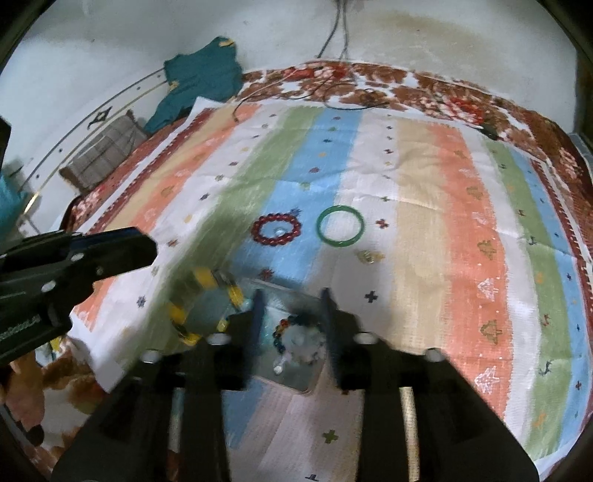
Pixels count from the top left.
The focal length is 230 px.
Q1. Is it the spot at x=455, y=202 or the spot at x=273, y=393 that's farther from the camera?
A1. the spot at x=455, y=202

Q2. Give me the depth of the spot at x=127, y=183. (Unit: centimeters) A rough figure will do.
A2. approximately 54 centimetres

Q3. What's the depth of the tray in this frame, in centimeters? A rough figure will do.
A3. approximately 21 centimetres

